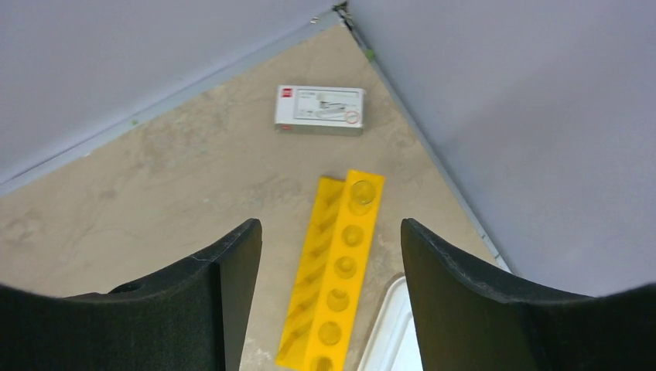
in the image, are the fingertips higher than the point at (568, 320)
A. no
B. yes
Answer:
B.
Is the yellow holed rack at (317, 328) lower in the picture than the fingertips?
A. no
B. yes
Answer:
B.
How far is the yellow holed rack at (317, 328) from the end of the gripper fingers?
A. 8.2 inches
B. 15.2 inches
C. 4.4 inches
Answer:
A.
